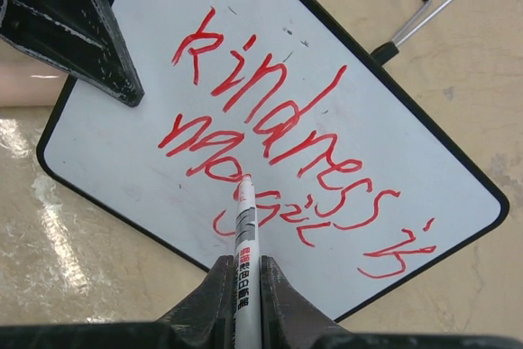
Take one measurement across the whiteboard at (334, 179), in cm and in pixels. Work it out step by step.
Physical size: about 28.0 cm
Edges: (133, 61), (455, 250)
Size in pixels = sqrt((455 - 133)^2 + (250 - 61)^2) = 373 px
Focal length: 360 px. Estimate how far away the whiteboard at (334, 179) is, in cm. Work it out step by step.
Depth = focal length * physical size / size in pixels = 360 * 28.0 / 373 = 27.0 cm
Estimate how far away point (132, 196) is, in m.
0.280
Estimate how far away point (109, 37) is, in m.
0.199
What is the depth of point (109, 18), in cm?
19.5
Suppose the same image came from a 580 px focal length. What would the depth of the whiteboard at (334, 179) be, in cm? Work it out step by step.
Depth = focal length * physical size / size in pixels = 580 * 28.0 / 373 = 43.5 cm
